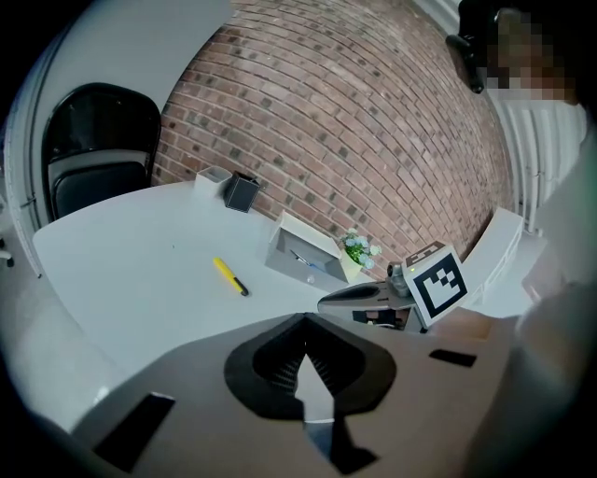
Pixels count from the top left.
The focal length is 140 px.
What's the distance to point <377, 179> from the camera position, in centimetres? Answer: The depth is 55.9 cm.
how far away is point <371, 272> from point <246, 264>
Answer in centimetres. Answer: Estimated: 75.1 cm.
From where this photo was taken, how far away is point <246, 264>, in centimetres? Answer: Its depth is about 30.1 cm.
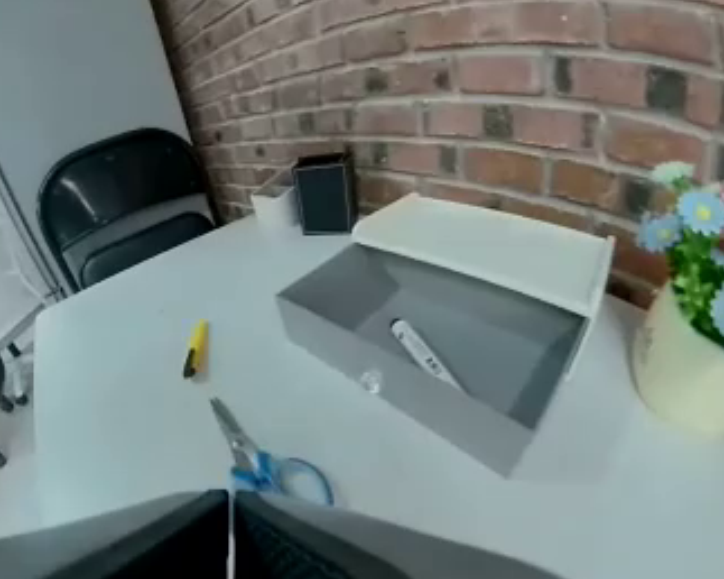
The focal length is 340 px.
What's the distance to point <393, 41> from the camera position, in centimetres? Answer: The depth is 46.0 cm.
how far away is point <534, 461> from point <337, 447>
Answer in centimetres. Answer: Estimated: 14.5 cm.
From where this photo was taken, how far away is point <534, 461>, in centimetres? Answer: Its depth is about 23.2 cm.
